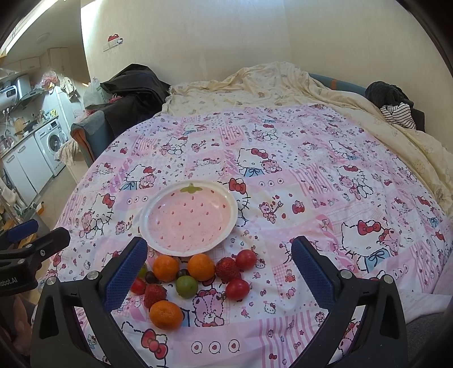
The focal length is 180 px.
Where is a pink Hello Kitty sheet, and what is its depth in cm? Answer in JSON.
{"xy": [311, 184], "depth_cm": 34.8}
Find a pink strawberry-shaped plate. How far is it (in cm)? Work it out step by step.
Location: (148, 226)
Opposite edges: (139, 230), (237, 205)
Size in the image = sqrt((237 - 139)^2 + (230 - 205)^2) = 101 px
Actual size: about 19.7 cm
Depth = focal length * actual size / size in the image = 180 * 19.7 / 101 = 35.1 cm
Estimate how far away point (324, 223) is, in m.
0.28
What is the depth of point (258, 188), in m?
0.37
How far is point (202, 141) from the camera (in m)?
0.59
